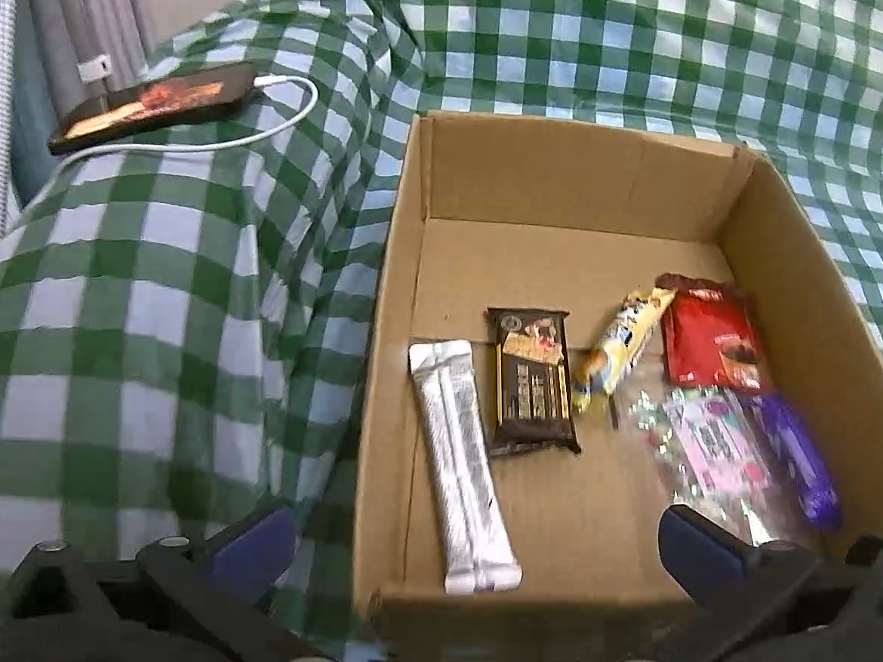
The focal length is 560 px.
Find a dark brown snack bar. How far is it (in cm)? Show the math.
Pixel: (530, 340)
Edge pixels: (496, 381), (569, 379)
Apparent size = √((569 - 496)² + (381 - 379)²) = 73 px
Real size ≈ 4.6 cm
Depth = focal length × real size / apparent size = 560 × 4.6 / 73 = 35.3 cm
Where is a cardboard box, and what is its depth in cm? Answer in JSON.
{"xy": [514, 210], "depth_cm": 45.3}
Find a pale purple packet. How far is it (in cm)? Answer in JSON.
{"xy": [778, 421], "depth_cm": 32.9}
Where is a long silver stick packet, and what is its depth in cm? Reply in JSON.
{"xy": [480, 561], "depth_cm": 28.3}
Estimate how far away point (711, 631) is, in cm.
6.7
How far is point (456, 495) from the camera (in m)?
0.305
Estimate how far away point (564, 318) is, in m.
0.385
